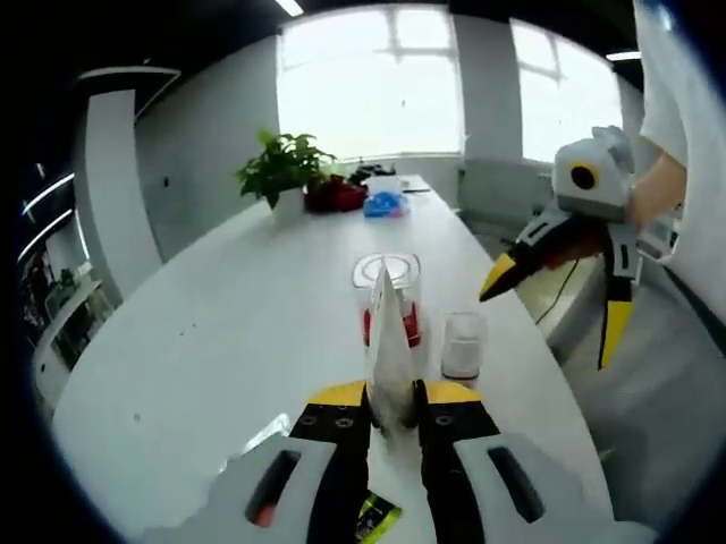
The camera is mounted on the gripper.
The distance from the camera to the spot at (205,324) is 35.3 centimeters.
Of the spot at (298,440) and the spot at (391,150), the one in front from the camera's view is the spot at (298,440).
The z-distance from the camera to the spot at (511,213) is 136.5 centimeters.
The distance between the lens and the spot at (231,270) is 54.1 centimeters.
The camera is separated from the spot at (414,467) by 16.4 centimeters.
The estimated depth of the spot at (229,387) from the camera is 24.2 centimeters.
